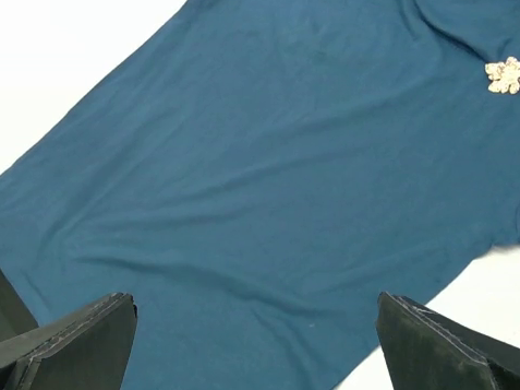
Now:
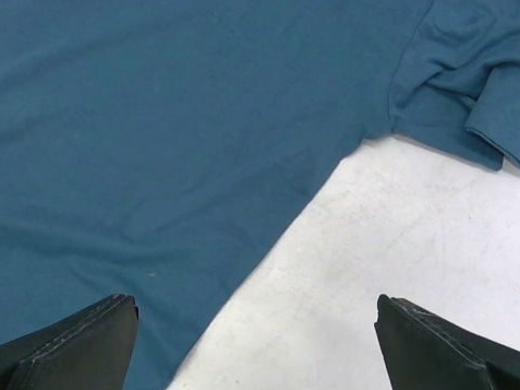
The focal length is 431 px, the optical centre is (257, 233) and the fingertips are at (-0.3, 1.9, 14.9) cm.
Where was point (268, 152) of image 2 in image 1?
[412, 247]
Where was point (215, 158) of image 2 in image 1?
[370, 247]
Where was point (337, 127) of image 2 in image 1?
[470, 234]
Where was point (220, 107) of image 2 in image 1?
[379, 212]
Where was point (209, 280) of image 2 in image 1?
[355, 337]
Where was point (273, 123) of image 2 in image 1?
[418, 227]
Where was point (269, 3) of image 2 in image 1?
[423, 143]
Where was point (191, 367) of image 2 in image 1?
out of view
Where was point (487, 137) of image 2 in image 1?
out of view
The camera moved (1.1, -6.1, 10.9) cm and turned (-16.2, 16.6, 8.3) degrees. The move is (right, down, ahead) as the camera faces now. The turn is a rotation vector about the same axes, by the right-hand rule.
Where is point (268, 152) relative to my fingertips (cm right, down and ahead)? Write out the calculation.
Same point in image 1: (412, 247)
Lens distortion: small
Without the rotation = (412, 247) rotated by (16.2, -16.6, -8.3) degrees = (275, 112)
Shift in y = 112 − 152 = -40 px
Pixels from centre = 112 − 233 = -121 px
Depth = (focal length × move down − pixels from centre × move ahead) ÷ shift = (431 × (-6.1) − (-121) × 10.9) ÷ (-40) = (-2629.1 − (-1318.9)) ÷ (-40) = -1310.2 ÷ (-40) = 32.8 cm
Right of the camera = (x − centre x) × depth ÷ focal length = (268 − 257) × 32.8 ÷ 431 = 0.8 cm
Down from the camera = (y − centre y) × depth ÷ focal length = (152 − 233) × 32.8 ÷ 431 = -6.2 cm
Offset = (right, down, depth) − fingertips = (0.8, -6.2, 32.8) − (-0.3, 1.9, 14.9) = (1.1, -8.1, 17.9) cm
Would the fingertips close on that exact spot? no
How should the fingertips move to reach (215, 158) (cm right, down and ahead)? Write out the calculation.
Same point in image 1: (370, 247)
Lens distortion: small
Without the rotation = (370, 247) rotated by (16.2, -16.6, -8.3) degrees = (236, 116)
Shift in y = 116 − 158 = -42 px
Pixels from centre = 116 − 233 = -117 px
Depth = (focal length × move down − pixels from centre × move ahead) ÷ shift = (431 × (-6.1) − (-117) × 10.9) ÷ (-42) = (-2629.1 − (-1275.3)) ÷ (-42) = -1353.8 ÷ (-42) = 32.2 cm
Right of the camera = (x − centre x) × depth ÷ focal length = (215 − 257) × 32.2 ÷ 431 = -3.1 cm
Down from the camera = (y − centre y) × depth ÷ focal length = (158 − 233) × 32.2 ÷ 431 = -5.6 cm
Offset = (right, down, depth) − fingertips = (-3.1, -5.6, 32.2) − (-0.3, 1.9, 14.9) = (-2.8, -7.5, 17.3) cm
Would the fingertips close on that exact spot? no
